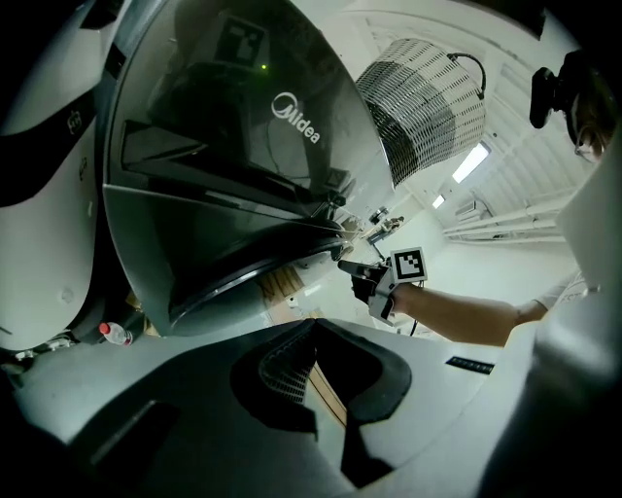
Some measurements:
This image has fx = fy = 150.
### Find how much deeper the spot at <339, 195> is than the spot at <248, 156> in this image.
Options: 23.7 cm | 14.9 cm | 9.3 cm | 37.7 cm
9.3 cm

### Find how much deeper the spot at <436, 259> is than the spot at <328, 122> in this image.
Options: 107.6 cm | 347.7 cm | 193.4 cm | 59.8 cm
347.7 cm

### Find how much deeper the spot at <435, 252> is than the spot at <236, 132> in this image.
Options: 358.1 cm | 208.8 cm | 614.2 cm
358.1 cm

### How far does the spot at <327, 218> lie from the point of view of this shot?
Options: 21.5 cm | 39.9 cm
21.5 cm

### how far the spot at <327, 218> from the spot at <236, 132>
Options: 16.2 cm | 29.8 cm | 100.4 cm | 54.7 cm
16.2 cm

